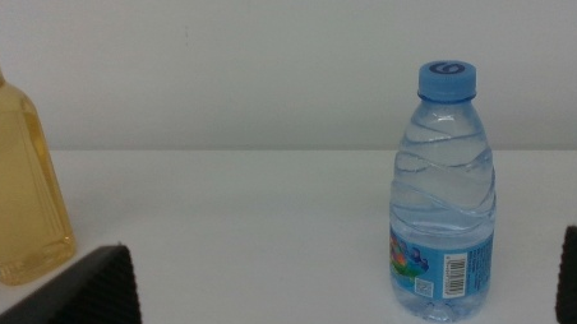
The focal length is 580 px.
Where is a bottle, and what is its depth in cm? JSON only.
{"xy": [443, 188], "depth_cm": 33.4}
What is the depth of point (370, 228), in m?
0.48
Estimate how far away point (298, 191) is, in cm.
53.7
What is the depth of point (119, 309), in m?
0.11
